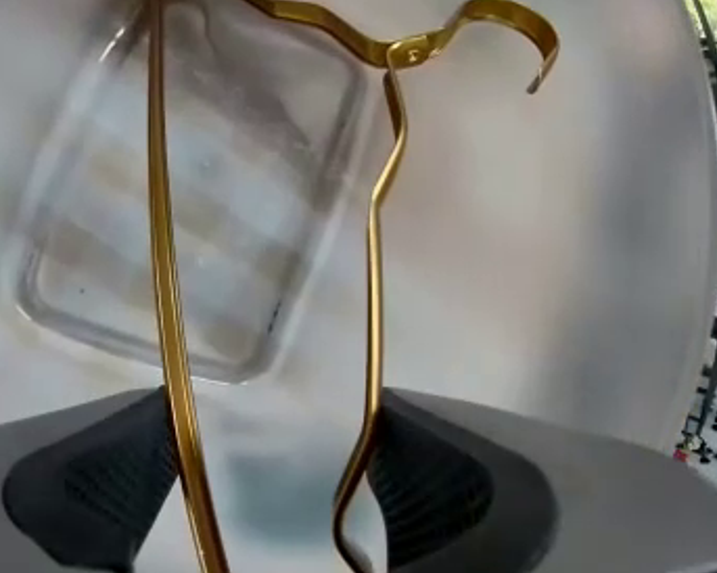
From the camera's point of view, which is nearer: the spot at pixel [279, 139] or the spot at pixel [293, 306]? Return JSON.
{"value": "spot at pixel [279, 139]"}
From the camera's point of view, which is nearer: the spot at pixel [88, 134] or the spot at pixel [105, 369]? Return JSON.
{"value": "spot at pixel [88, 134]"}
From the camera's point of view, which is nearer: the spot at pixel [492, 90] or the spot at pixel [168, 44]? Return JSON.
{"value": "spot at pixel [168, 44]"}
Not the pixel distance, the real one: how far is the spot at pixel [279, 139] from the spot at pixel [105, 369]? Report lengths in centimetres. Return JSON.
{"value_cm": 21.9}
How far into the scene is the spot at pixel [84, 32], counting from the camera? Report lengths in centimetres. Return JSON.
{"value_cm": 11.8}
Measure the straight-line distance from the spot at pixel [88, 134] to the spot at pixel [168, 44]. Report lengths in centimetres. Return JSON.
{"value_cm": 8.9}
